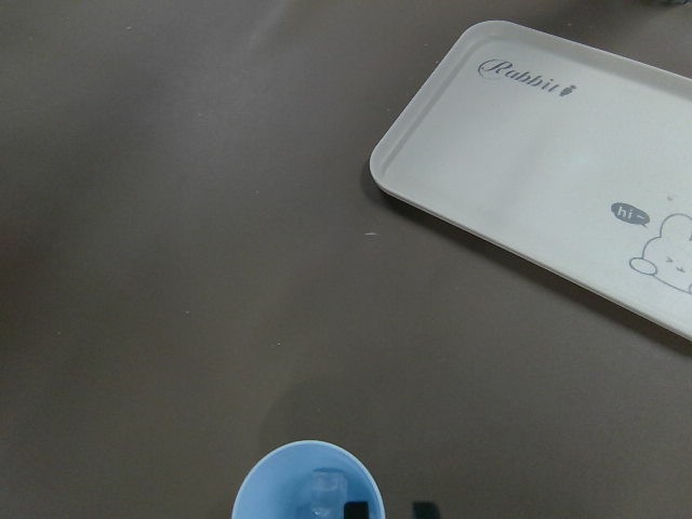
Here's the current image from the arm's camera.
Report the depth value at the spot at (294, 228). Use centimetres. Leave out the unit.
42.2
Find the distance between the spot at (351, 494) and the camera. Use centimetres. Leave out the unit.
30.1
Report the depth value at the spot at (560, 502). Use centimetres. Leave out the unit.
30.7
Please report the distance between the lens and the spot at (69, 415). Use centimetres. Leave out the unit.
37.5
